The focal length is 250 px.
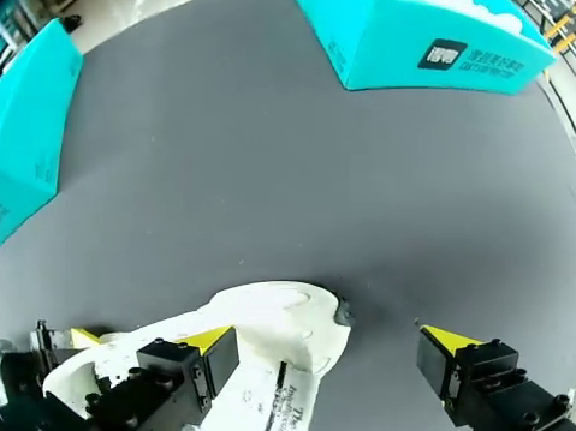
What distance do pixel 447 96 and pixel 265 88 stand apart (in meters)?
0.25

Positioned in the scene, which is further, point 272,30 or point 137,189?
point 272,30

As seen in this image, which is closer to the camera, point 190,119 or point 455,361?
point 455,361

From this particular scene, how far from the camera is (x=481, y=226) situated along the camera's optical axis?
0.24 m

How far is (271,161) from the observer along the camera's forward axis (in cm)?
25.0

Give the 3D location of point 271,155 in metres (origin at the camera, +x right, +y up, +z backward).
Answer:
(-0.018, 0.061, -0.251)

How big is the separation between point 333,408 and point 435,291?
0.547 ft

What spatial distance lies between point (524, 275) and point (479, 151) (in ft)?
0.62

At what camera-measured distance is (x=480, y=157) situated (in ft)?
0.85

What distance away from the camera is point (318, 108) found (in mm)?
263

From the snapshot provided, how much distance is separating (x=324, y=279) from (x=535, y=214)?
1.133ft

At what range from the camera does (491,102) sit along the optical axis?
282 mm

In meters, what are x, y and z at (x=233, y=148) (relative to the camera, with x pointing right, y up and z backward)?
(-0.057, 0.070, -0.252)

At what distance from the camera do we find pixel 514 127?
276 millimetres

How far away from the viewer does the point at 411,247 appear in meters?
0.23

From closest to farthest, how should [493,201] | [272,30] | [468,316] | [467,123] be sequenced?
1. [468,316]
2. [493,201]
3. [467,123]
4. [272,30]

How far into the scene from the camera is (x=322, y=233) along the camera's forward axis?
236 millimetres
